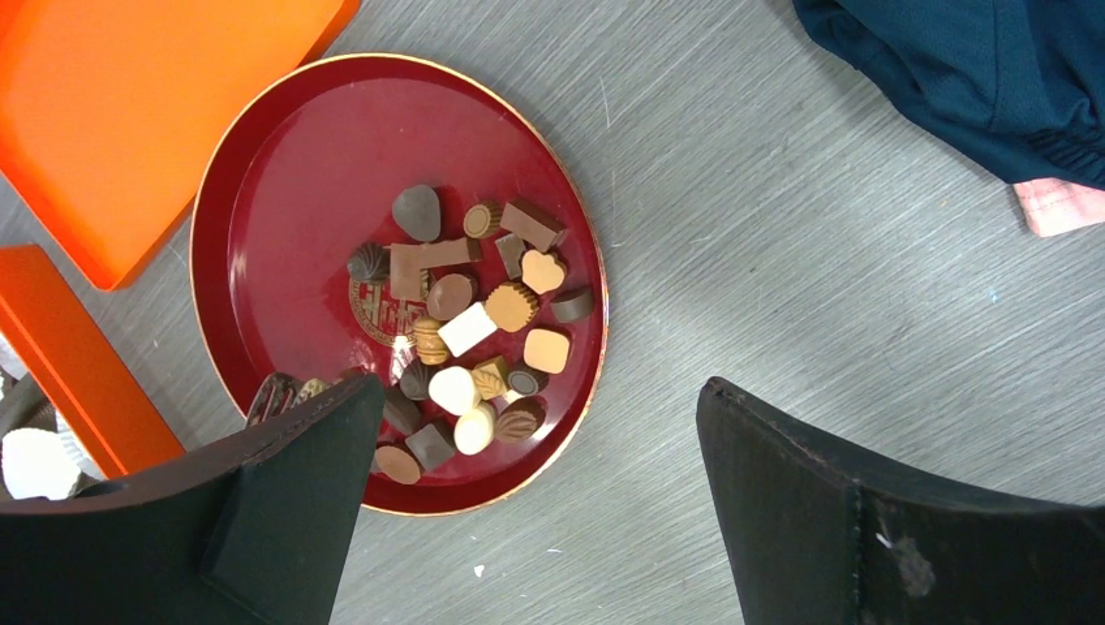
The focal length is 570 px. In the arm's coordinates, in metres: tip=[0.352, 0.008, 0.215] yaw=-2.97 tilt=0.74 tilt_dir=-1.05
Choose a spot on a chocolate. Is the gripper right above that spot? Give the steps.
Chocolate: pixel (416, 207)
Spot straight below the gripper: (639, 289)
Error right in the picture ≈ -0.133 m
Error up in the picture ≈ 0.049 m
Picture right, in the arm's axes = (cos(yaw), sin(yaw)) = (cos(-2.97), sin(-2.97)) = (-0.985, -0.171)
Picture up, in the arm's axes = (-sin(yaw), cos(yaw)) = (0.171, -0.985)
Move = error right × picture right + error up × picture up = -0.133 × (-0.985, -0.171) + 0.049 × (0.171, -0.985) = (0.139, -0.026) m
Goal = tip + move = (0.352, 0.008) + (0.139, -0.026) = (0.491, -0.018) m
Distance to move = √(0.139² + (-0.026)²) = 0.141 m
Lined up (within 0.02 m)? 0.141 ≥ 0.02, so no
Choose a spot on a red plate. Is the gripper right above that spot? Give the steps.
Red plate: pixel (374, 124)
Spot straight below the gripper: (639, 289)
Error right in the picture ≈ -0.170 m
Error up in the picture ≈ 0.103 m
Picture right, in the arm's axes = (cos(yaw), sin(yaw)) = (cos(-2.97), sin(-2.97)) = (-0.985, -0.171)
Picture up, in the arm's axes = (-sin(yaw), cos(yaw)) = (0.171, -0.985)
Move = error right × picture right + error up × picture up = -0.170 × (-0.985, -0.171) + 0.103 × (0.171, -0.985) = (0.185, -0.072) m
Goal = tip + move = (0.352, 0.008) + (0.185, -0.072) = (0.537, -0.064) m
Distance to move = √(0.185² + (-0.072)²) = 0.199 m
Lined up (within 0.02 m)? 0.199 ≥ 0.02, so no
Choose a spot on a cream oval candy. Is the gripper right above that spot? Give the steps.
Cream oval candy: pixel (454, 393)
Spot straight below the gripper: (639, 289)
Error right in the picture ≈ -0.114 m
Error up in the picture ≈ -0.068 m
Picture right, in the arm's axes = (cos(yaw), sin(yaw)) = (cos(-2.97), sin(-2.97)) = (-0.985, -0.171)
Picture up, in the arm's axes = (-sin(yaw), cos(yaw)) = (0.171, -0.985)
Move = error right × picture right + error up × picture up = -0.114 × (-0.985, -0.171) + (-0.068) × (0.171, -0.985) = (0.101, 0.086) m
Goal = tip + move = (0.352, 0.008) + (0.101, 0.086) = (0.453, 0.094) m
Distance to move = √(0.101² + 0.086²) = 0.133 m
Lined up (within 0.02 m)? 0.133 ≥ 0.02, so no
